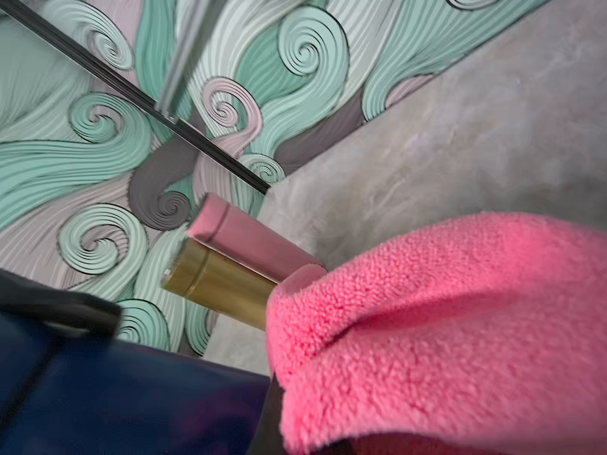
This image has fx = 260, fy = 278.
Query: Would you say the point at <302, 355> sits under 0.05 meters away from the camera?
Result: Nope.
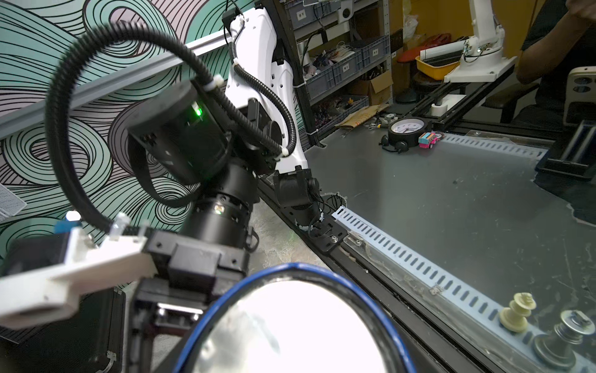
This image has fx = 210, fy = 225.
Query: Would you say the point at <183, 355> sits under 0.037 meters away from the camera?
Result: Nope.
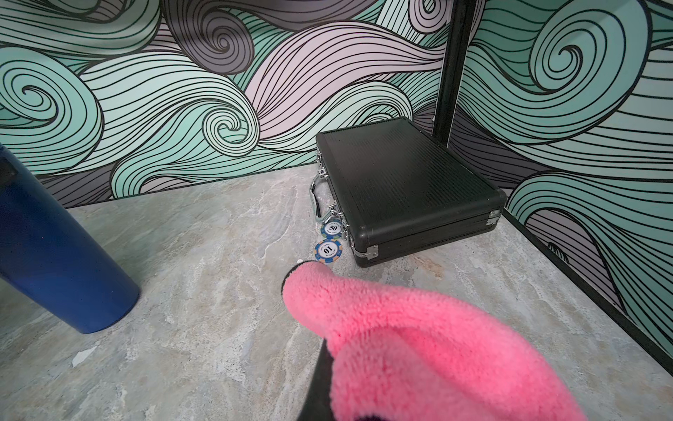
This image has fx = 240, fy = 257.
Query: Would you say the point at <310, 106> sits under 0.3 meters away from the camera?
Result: Nope.
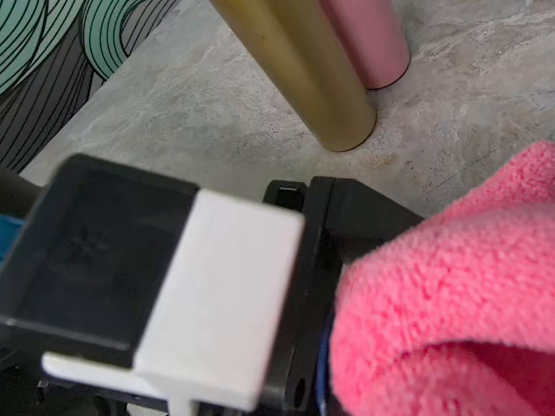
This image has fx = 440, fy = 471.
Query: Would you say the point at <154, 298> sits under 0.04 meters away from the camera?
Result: Nope.
